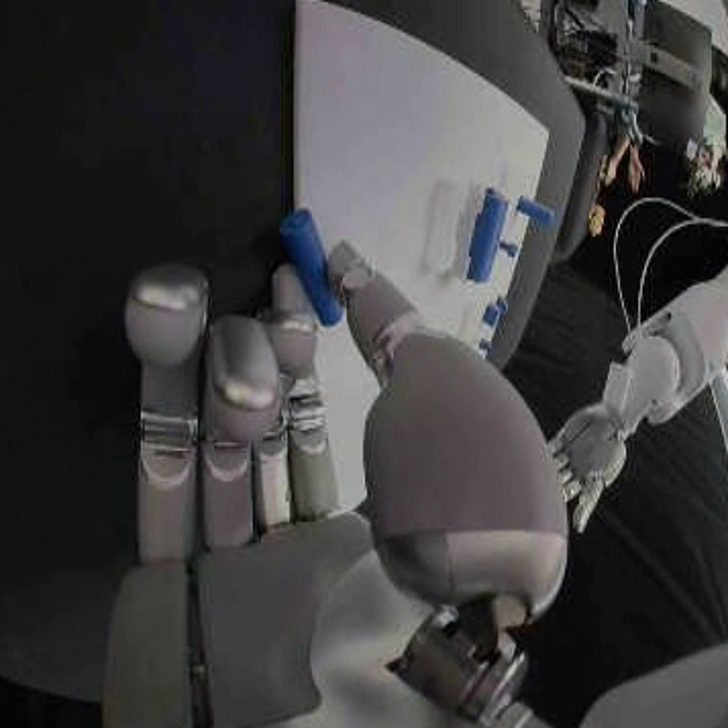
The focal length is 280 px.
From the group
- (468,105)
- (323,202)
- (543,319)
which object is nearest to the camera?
(323,202)

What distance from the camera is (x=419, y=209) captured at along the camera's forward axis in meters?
0.172

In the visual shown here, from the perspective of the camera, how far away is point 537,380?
1305mm

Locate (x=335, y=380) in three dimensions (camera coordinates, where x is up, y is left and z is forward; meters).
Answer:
(-0.009, 0.020, 0.193)

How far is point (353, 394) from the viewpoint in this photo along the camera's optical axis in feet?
0.718

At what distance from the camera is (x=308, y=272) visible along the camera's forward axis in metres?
0.122

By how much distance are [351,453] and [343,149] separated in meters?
0.214

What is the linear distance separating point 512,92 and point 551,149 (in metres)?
0.215

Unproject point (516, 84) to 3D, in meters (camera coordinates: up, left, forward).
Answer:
(0.212, -0.153, 0.190)

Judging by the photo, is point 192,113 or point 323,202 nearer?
point 192,113

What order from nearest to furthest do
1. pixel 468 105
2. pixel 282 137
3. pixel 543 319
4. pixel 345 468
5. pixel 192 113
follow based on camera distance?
1. pixel 192 113
2. pixel 282 137
3. pixel 468 105
4. pixel 345 468
5. pixel 543 319

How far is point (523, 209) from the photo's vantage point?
271mm

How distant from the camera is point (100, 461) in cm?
9.3

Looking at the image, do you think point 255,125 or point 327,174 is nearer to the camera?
point 255,125

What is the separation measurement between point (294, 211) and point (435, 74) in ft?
0.373

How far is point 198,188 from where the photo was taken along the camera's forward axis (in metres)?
0.082

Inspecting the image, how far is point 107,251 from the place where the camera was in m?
0.067

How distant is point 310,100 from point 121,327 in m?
0.108

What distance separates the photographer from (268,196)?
0.104 metres

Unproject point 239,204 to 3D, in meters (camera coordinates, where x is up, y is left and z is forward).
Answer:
(0.053, 0.050, 0.097)

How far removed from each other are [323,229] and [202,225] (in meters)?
0.058

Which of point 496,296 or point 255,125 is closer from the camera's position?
point 255,125

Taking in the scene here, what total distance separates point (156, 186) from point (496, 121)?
25.3 cm
